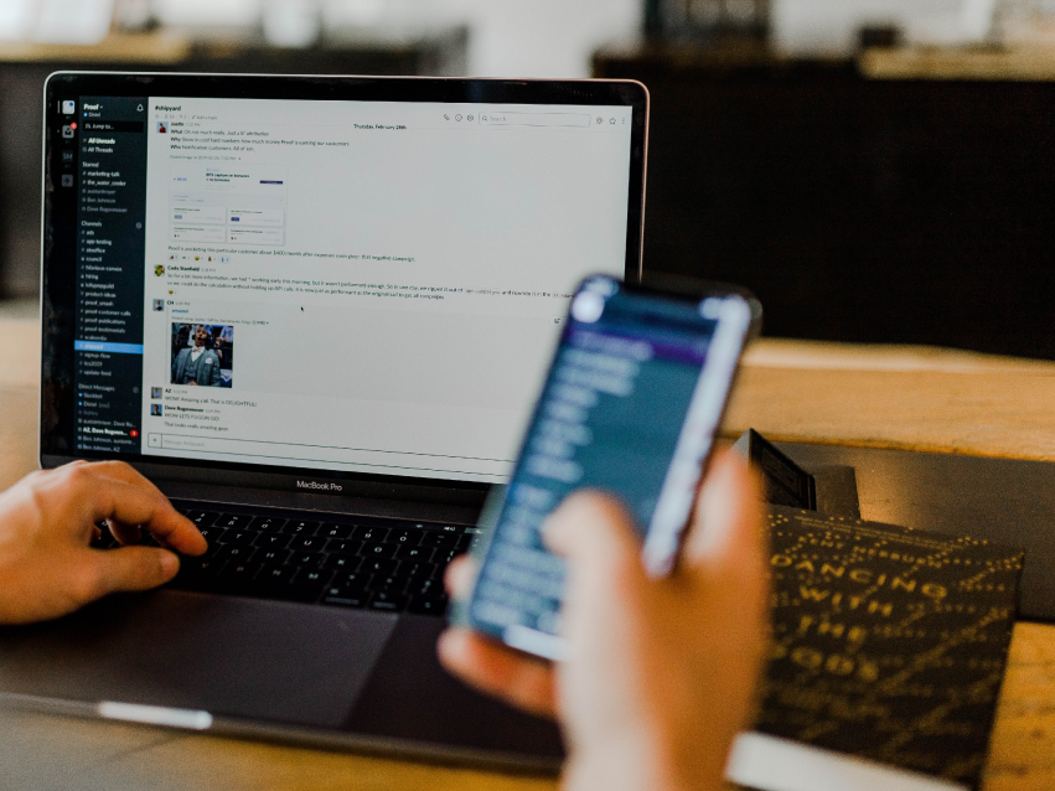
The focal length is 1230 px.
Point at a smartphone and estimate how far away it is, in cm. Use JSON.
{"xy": [611, 440], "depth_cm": 43.8}
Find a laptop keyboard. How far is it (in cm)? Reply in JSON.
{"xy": [324, 559], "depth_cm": 59.6}
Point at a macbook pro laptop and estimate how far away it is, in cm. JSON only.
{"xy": [309, 376], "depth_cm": 65.6}
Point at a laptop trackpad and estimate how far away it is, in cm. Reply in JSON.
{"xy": [191, 656], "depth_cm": 52.1}
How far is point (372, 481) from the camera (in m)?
0.652
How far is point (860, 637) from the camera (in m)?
0.478
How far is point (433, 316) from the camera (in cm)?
64.5
